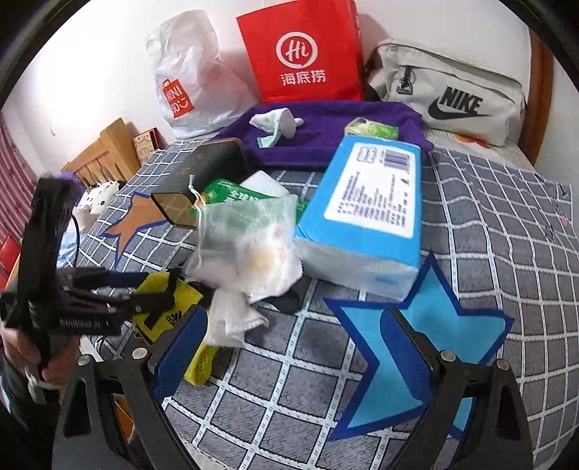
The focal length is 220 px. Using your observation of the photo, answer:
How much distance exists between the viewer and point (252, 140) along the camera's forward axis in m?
0.39

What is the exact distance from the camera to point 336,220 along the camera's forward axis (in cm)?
15.3

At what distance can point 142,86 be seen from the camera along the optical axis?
0.53 m

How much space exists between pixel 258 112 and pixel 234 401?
1.661 feet

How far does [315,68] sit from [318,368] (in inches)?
19.08

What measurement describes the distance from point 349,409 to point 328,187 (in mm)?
171

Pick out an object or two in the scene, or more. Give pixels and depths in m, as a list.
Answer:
- white cloth (235, 321): 0.160 m
- Miniso bag (188, 72): 0.320 m
- grey Nike bag (449, 90): 0.257 m
- blue tissue pack (366, 213): 0.151 m
- red paper bag (300, 54): 0.320 m
- purple towel (325, 130): 0.357 m

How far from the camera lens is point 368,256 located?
13.5 centimetres

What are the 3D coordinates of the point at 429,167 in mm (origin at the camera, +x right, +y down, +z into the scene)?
(195, -113, 263)

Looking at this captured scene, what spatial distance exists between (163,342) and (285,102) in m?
0.48

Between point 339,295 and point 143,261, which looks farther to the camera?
point 143,261

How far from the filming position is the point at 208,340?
0.479ft

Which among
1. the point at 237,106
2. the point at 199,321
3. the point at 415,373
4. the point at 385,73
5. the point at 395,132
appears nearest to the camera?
the point at 415,373

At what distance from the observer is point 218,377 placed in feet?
0.50

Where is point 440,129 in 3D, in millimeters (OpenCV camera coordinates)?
(292, -232, 327)

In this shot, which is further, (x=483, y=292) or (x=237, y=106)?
(x=237, y=106)

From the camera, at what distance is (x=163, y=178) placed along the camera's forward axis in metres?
0.39

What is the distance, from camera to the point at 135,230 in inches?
11.46
